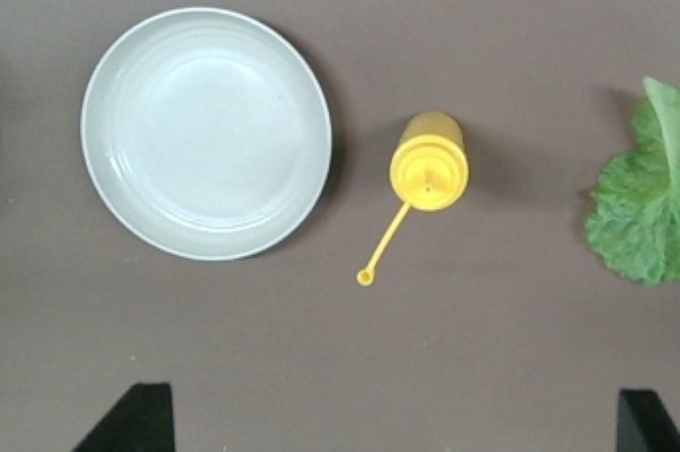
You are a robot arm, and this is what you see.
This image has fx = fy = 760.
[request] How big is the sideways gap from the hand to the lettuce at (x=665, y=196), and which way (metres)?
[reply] My estimate is 0.177 metres right.
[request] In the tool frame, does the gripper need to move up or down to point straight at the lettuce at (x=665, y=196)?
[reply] Go down.
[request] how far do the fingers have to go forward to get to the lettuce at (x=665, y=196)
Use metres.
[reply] 0.410 metres or so.
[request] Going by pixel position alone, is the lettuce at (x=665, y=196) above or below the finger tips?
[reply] In the image, the lettuce at (x=665, y=196) is above the finger tips.
